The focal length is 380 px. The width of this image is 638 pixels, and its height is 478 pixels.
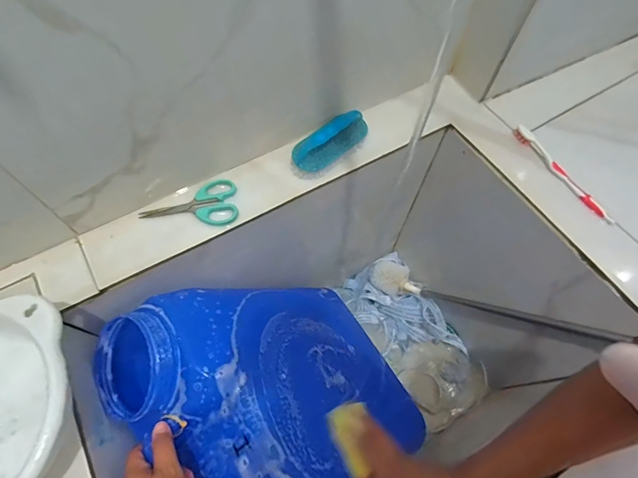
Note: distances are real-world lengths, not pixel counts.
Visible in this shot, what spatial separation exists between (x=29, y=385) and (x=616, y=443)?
527mm

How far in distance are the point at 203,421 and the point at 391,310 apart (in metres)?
0.50

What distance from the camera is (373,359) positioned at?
2.066 ft

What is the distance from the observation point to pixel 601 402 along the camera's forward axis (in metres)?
0.32

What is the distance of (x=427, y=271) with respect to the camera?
806 mm

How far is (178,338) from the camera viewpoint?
0.41 metres

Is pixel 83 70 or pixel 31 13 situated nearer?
pixel 31 13

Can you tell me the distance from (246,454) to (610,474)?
356 millimetres

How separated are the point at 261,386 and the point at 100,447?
0.18 m

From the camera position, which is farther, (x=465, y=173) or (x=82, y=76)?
(x=465, y=173)

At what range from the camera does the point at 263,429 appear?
391 millimetres

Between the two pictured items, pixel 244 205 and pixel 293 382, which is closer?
pixel 293 382

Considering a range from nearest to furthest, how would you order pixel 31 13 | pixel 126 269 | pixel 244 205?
1. pixel 31 13
2. pixel 126 269
3. pixel 244 205

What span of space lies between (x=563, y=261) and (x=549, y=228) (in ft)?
0.16

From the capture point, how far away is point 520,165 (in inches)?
21.07

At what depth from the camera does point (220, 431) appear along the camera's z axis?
0.41m

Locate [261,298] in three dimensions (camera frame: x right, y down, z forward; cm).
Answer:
(-8.2, 8.5, 54.2)

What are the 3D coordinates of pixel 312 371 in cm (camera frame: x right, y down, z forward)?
(-0.8, 17.2, 49.0)

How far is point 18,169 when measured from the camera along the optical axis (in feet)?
1.20

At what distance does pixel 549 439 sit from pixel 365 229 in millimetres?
572

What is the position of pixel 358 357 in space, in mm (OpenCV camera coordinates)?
(62, 186, 595)

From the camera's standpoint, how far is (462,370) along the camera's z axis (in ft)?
2.62

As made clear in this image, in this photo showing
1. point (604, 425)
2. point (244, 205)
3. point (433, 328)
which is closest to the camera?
point (604, 425)
